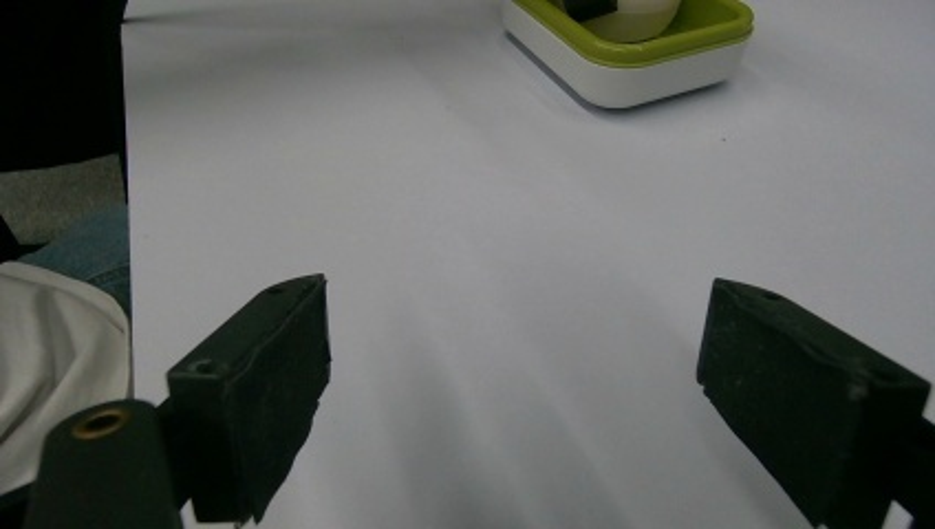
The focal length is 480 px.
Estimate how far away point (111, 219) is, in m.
0.311
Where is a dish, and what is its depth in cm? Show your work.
Position in the image: (640, 69)
Edges: (532, 54), (742, 54)
Apparent span = 742 - 532 = 210 px
Actual span: about 10.5 cm
Depth = focal length * actual span / apparent span = 480 * 10.5 / 210 = 24.0 cm
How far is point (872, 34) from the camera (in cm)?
28.5
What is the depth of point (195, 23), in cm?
35.7
